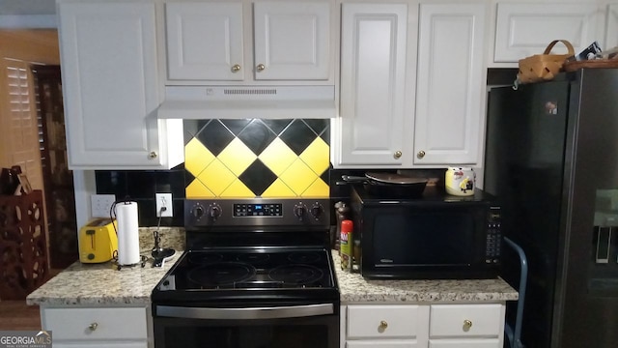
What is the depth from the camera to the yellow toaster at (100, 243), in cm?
192.0
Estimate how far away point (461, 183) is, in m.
1.836
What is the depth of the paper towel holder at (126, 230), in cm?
194.1
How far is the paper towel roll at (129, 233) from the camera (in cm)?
187.3
